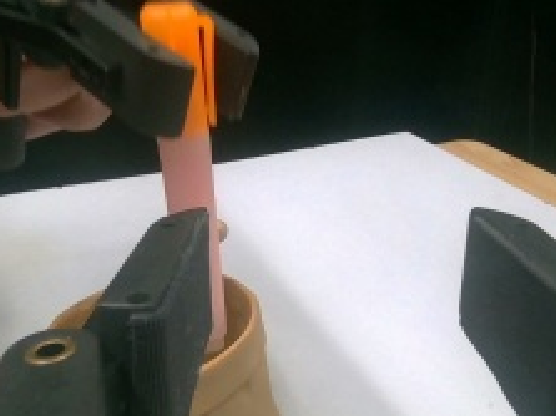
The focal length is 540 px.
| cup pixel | <235, 389> |
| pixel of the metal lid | Not in frame |
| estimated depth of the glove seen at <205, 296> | Not visible |
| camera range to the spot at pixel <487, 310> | 91 millimeters |
